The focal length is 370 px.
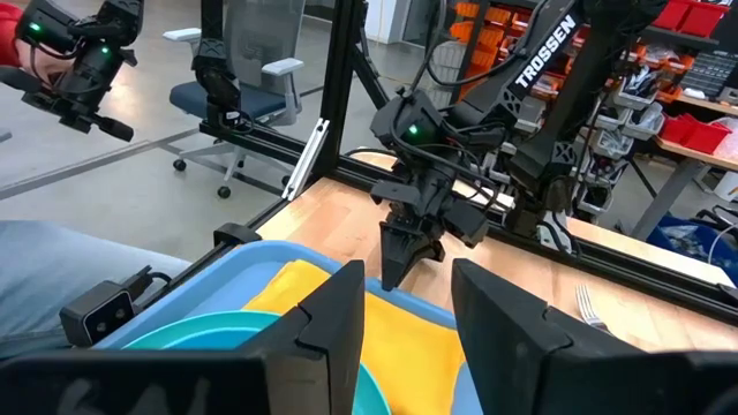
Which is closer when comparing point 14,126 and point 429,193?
point 429,193

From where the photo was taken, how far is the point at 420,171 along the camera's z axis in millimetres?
452

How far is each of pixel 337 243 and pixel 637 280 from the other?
465mm

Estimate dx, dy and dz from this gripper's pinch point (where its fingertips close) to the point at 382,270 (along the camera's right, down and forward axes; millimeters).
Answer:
(4, 56, 349)

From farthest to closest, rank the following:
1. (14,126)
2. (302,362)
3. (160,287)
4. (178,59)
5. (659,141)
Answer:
(178,59) > (14,126) > (659,141) > (160,287) > (302,362)

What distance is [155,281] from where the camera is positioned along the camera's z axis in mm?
408

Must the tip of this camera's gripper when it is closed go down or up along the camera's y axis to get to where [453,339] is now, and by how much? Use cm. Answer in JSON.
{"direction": "down", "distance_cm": 12.7}

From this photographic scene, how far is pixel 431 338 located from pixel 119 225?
1844 mm

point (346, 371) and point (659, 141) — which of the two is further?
point (659, 141)

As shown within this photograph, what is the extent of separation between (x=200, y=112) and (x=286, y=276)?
66.82 inches

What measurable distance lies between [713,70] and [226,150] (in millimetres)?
4377

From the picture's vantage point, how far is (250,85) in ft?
6.817

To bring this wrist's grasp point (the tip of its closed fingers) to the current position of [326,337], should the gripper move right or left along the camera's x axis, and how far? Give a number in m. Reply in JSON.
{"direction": "left", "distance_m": 0.018}

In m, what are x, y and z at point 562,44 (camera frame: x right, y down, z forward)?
(0.233, -0.201, 0.448)

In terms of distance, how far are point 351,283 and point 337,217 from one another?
505 millimetres

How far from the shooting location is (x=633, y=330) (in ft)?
1.625

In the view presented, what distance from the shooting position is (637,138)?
1823 millimetres

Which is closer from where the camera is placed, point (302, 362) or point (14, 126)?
point (302, 362)

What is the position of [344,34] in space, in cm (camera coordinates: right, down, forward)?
(-3.9, -26.4, 55.5)

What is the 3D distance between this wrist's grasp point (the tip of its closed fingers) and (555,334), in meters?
0.051

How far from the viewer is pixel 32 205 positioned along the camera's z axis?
1758 millimetres

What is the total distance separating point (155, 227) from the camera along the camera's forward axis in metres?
1.784

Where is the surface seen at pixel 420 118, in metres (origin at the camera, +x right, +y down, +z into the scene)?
(0.059, -0.108, 0.439)

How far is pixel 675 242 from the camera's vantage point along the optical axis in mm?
2272

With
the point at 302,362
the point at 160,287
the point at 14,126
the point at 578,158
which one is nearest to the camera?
the point at 302,362

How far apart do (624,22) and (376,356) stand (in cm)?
47.8

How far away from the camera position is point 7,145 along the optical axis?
2116 millimetres
